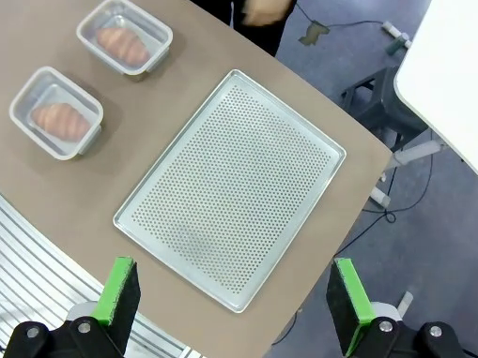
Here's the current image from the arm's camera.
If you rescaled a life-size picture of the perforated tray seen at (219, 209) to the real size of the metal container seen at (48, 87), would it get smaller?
yes
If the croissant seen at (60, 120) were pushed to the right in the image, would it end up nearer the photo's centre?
yes
